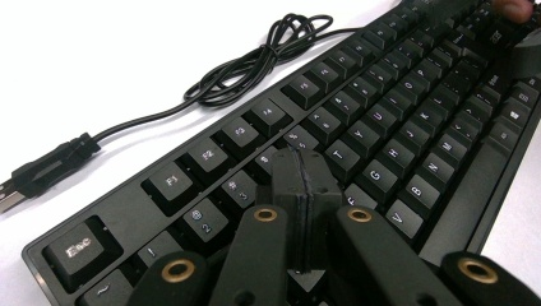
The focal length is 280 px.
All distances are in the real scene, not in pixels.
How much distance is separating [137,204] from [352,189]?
90 mm

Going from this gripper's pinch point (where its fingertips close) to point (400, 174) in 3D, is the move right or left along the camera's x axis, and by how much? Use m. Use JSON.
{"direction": "right", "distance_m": 0.052}

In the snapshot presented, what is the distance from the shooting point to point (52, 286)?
0.296ft

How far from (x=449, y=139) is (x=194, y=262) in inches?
5.88

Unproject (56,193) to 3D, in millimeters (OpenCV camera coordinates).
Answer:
(-96, 18, 123)

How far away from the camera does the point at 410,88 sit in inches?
6.52

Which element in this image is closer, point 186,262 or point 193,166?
point 186,262

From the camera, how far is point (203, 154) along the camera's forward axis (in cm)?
12.0

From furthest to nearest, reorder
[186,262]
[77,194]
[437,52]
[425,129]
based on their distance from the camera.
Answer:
1. [437,52]
2. [425,129]
3. [77,194]
4. [186,262]

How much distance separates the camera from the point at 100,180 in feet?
0.424

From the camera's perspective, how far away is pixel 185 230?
0.104 metres

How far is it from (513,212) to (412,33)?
13.3 cm

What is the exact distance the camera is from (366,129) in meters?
0.142

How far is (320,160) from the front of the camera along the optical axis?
0.095 meters

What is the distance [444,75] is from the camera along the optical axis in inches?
7.25

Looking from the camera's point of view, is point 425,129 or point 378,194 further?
point 425,129

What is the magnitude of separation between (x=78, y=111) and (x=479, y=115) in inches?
9.02

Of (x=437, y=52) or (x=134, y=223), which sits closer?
(x=134, y=223)

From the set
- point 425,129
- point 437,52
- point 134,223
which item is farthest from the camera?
point 437,52

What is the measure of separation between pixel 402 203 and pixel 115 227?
119 millimetres

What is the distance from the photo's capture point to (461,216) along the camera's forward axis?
12.5 centimetres

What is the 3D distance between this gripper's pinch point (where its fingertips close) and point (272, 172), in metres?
0.025

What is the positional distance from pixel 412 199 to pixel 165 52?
17.1 cm

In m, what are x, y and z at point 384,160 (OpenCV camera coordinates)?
(0.056, 0.004, 0.134)

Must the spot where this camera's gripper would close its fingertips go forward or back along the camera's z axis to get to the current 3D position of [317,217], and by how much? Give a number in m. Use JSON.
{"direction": "back", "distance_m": 0.034}

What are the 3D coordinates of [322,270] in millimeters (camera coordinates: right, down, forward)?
(17, 38, 88)

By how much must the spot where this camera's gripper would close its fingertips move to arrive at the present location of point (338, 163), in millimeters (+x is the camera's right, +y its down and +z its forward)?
(22, -1, 16)
